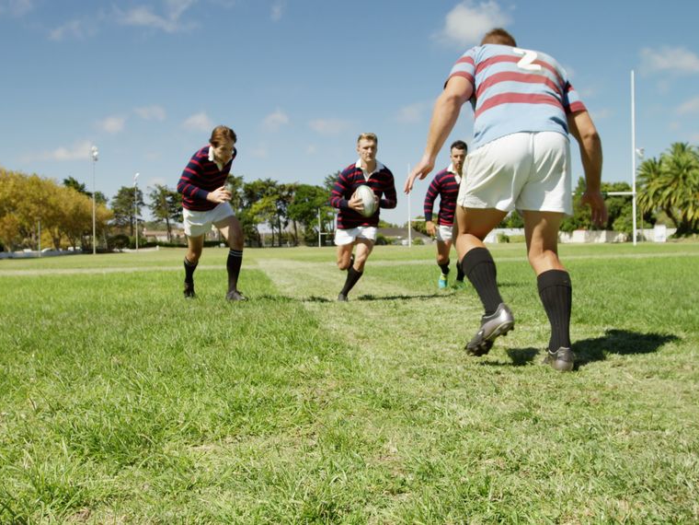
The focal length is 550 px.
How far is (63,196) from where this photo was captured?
6638 centimetres

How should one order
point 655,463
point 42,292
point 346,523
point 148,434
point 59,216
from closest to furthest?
point 346,523 → point 655,463 → point 148,434 → point 42,292 → point 59,216

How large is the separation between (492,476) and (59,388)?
2269 millimetres

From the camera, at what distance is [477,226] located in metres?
3.74

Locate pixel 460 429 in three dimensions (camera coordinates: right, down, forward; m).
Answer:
(0.43, 0.65, 2.13)

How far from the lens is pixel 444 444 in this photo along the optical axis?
1970 millimetres

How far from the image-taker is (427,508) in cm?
150

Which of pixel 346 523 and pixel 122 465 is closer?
pixel 346 523

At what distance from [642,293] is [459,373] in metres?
5.13

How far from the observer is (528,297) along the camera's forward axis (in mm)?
6793

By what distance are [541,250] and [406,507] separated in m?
2.49

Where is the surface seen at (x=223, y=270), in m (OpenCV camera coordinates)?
(-3.51, 0.22, 15.29)

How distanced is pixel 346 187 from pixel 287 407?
5.24 metres

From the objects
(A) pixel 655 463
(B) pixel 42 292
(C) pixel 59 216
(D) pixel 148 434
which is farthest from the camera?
(C) pixel 59 216

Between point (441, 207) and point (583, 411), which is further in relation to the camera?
point (441, 207)

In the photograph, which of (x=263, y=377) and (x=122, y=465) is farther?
(x=263, y=377)

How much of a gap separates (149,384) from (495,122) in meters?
2.55

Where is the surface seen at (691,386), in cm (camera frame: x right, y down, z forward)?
(172, 62, 275)

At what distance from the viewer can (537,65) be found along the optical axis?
11.8 feet

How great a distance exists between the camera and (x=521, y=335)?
4.36 metres

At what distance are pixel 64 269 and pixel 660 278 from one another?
1900 cm

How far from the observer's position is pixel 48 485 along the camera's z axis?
1682 mm

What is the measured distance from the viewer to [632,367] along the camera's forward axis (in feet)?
10.5
